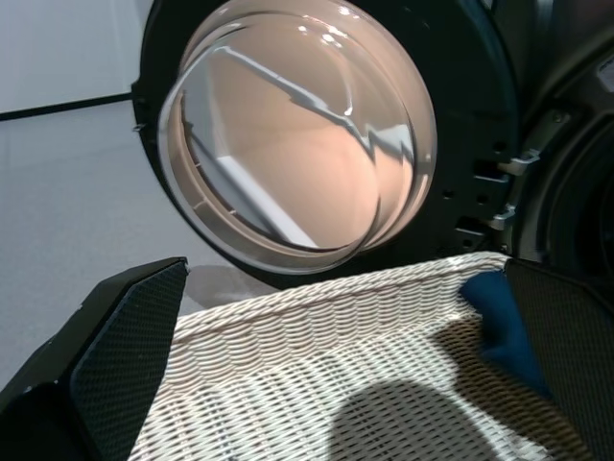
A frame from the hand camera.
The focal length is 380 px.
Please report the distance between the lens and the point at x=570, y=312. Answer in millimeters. Roughly 83 mm.
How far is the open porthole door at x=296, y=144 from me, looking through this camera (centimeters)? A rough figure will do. Roughly 36 cm.
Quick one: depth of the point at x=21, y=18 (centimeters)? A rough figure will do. Roughly 135 cm.
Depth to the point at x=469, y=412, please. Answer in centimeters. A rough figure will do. Roughly 31 cm.
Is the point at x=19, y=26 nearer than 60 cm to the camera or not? No.
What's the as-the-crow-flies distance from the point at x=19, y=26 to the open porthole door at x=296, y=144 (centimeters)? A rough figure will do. Roughly 159 cm.
